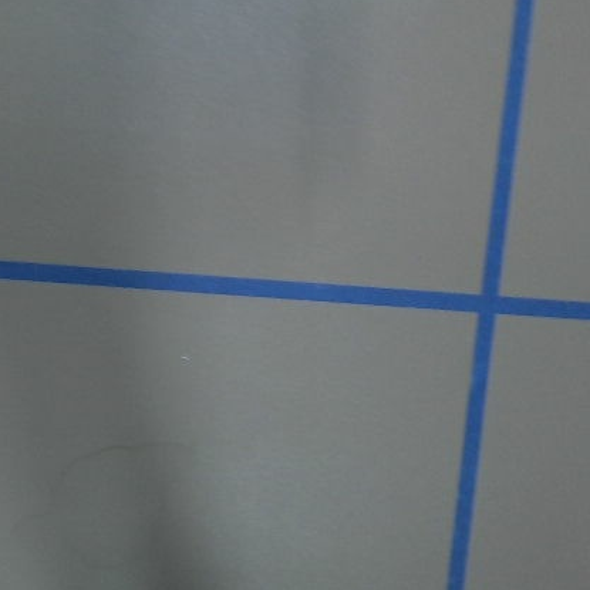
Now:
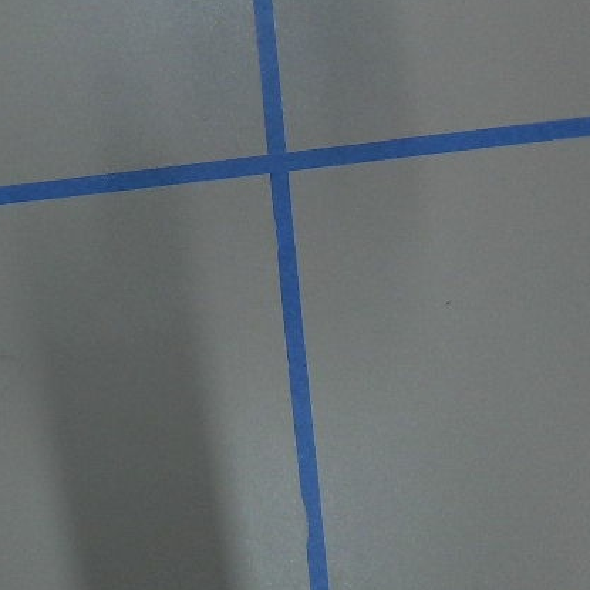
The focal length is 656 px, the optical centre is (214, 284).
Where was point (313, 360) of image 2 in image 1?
[481, 496]
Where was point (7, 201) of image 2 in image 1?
[211, 289]
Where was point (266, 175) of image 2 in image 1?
[473, 313]
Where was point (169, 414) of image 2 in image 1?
[334, 526]
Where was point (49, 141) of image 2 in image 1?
[265, 237]
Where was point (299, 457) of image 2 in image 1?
[448, 583]
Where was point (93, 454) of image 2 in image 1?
[250, 553]
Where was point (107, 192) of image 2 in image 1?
[315, 300]
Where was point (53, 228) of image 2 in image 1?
[253, 325]
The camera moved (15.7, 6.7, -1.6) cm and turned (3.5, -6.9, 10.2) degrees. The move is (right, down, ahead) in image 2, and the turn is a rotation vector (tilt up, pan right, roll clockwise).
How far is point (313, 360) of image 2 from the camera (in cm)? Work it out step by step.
Match in image 1: (481, 496)
Lens distortion: small
Corrected for the turn = (481, 496) rotated by (-3.5, 6.9, -10.2) degrees = (626, 493)
Disparity in x = 626 - 313 = 313 px
Pixels from centre = 626 - 214 = 412 px
Depth = (focal length * move right - pixels from centre * move ahead) / disparity = (656 * 15.7 - 412 * (-1.6)) / 313 = (10299.2 - (-659.2)) / 313 = 10958.4 / 313 = 35.0 cm
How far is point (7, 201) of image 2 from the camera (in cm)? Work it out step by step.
Match in image 1: (211, 289)
Lens distortion: small
Corrected for the turn = (211, 289) rotated by (-3.5, 6.9, -10.2) degrees = (295, 323)
Disparity in x = 295 - 7 = 288 px
Pixels from centre = 295 - 214 = 81 px
Depth = (focal length * move right - pixels from centre * move ahead) / disparity = (656 * 15.7 - 81 * (-1.6)) / 288 = (10299.2 - (-129.6)) / 288 = 10428.8 / 288 = 36.2 cm
